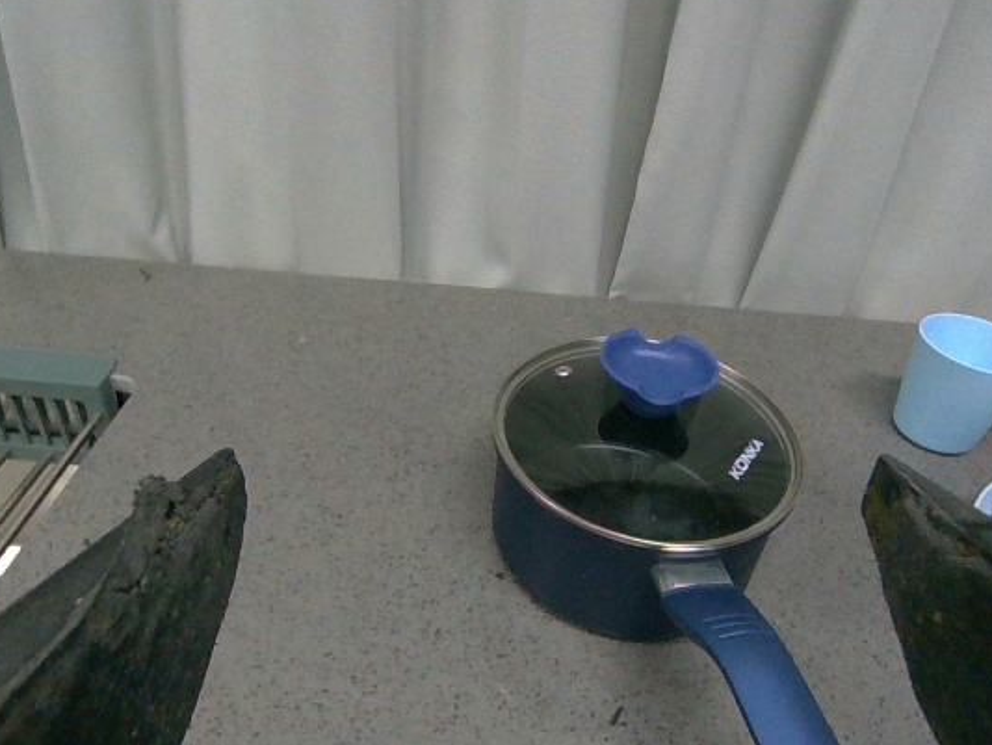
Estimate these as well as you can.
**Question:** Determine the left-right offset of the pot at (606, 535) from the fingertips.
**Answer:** 0.049 m to the right

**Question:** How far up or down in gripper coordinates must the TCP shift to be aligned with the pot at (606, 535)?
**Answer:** 0.186 m down

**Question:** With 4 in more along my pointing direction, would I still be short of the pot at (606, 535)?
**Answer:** Yep

